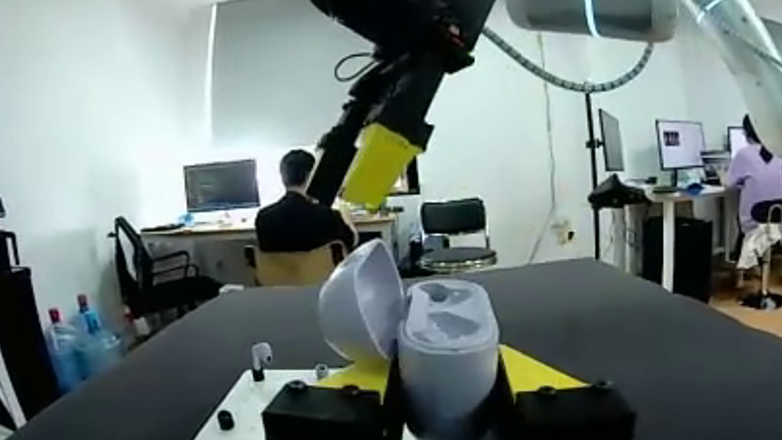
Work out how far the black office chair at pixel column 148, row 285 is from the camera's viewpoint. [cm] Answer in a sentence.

From the viewpoint of this photo, the black office chair at pixel column 148, row 285 is 171.0 centimetres away.

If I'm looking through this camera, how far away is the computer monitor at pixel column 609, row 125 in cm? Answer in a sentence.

The camera sees the computer monitor at pixel column 609, row 125 at a depth of 232.1 centimetres.

